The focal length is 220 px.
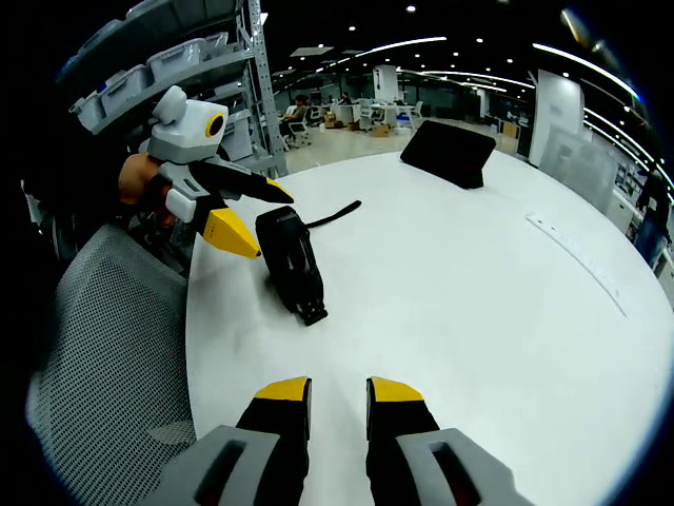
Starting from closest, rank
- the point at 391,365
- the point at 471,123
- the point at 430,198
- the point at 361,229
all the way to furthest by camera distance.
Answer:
the point at 391,365
the point at 361,229
the point at 430,198
the point at 471,123

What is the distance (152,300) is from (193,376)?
12.6cm

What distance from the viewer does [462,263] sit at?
9.79 inches

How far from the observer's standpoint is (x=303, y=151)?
3.25 metres

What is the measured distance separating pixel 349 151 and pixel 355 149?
0.13 meters

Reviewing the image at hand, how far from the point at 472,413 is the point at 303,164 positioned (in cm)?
304.4

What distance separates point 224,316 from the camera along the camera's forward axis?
22.3cm

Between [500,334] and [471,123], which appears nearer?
[500,334]

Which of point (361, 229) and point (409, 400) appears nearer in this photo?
point (409, 400)

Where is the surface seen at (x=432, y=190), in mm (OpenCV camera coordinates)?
(181, -149, 390)

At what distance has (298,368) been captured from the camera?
17.9 cm

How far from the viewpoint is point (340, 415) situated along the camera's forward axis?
0.480ft

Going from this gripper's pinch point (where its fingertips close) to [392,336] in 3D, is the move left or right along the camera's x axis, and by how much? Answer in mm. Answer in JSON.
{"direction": "right", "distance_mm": 44}

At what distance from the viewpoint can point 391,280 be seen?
24.0 centimetres

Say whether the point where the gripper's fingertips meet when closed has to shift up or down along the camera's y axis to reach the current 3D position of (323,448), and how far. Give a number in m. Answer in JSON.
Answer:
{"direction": "down", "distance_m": 0.075}

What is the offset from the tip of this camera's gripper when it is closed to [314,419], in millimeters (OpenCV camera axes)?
(-24, 58, 20)

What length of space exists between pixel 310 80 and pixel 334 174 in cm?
575.6

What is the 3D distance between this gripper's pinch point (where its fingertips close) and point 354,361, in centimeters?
5.8

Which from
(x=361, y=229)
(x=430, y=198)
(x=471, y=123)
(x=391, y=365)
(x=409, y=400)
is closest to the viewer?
(x=409, y=400)

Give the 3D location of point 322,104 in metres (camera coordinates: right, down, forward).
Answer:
(-0.385, -3.720, 4.146)

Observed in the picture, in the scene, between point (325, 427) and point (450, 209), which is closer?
point (325, 427)

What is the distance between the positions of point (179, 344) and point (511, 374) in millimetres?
367

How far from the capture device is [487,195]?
37.2 cm

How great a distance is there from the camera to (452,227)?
0.30 metres

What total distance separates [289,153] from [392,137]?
1.82 m

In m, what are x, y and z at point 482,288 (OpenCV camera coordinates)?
(0.165, 0.025, 0.218)

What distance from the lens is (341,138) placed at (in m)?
3.57
